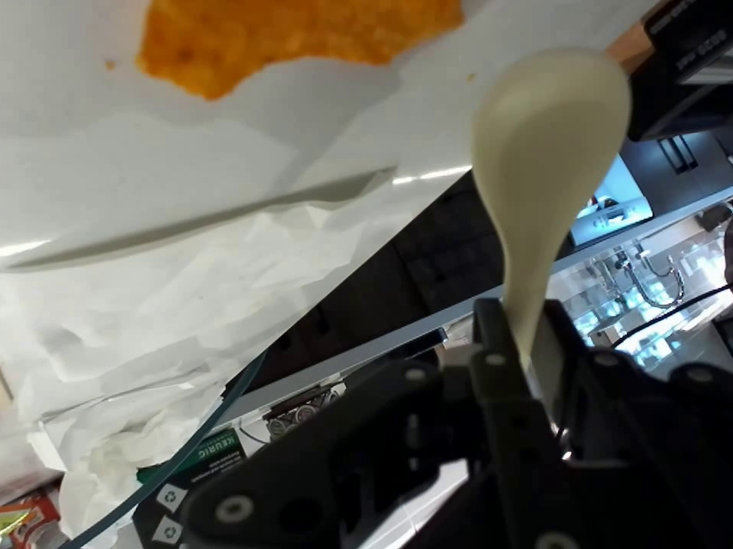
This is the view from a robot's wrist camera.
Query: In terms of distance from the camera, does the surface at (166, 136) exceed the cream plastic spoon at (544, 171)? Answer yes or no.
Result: No.
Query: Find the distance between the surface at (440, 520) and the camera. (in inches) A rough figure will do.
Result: Approx. 3 in.
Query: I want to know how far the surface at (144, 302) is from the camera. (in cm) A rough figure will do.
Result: Approx. 21 cm.
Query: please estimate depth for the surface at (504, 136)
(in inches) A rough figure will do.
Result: Approx. 5 in.
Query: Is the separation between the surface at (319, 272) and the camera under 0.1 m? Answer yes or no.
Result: No.
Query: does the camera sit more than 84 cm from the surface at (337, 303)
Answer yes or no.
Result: Yes.
